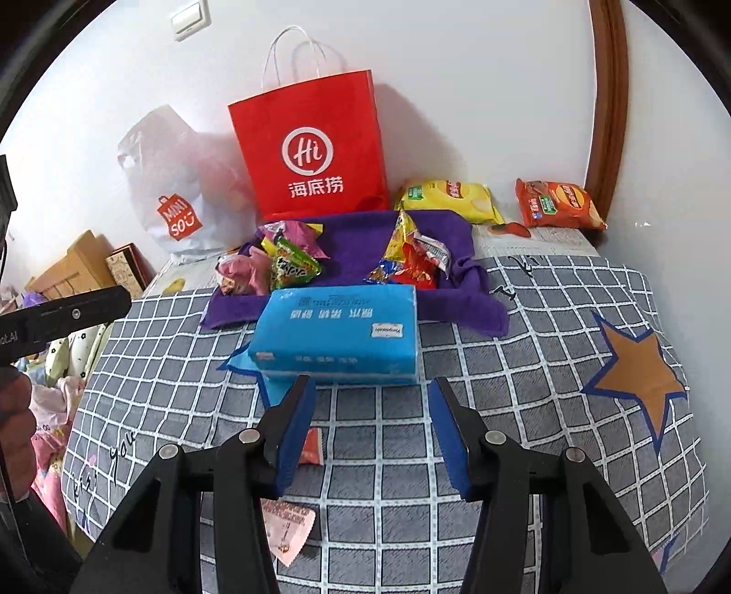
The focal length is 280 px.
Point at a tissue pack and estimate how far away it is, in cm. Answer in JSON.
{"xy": [346, 335], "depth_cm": 23.9}
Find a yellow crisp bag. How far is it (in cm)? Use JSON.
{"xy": [470, 201], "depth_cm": 44.5}
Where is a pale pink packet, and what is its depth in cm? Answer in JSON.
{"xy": [288, 522], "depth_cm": 16.5}
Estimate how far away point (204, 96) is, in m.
0.362
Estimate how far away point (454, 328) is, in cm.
30.0
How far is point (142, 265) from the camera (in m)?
0.695
